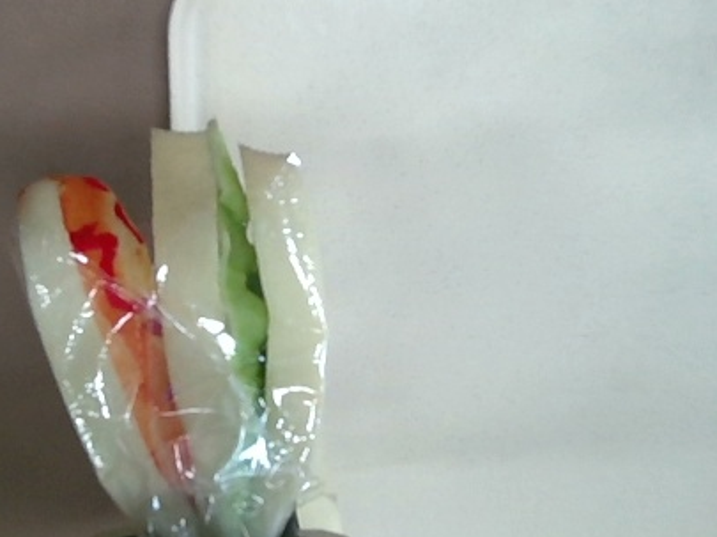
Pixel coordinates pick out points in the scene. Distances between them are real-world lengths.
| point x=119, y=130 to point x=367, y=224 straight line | 9.6 cm. |
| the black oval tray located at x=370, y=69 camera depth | No black oval tray in view. |
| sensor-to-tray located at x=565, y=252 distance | 27.9 cm. |
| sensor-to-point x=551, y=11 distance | 24.9 cm. |
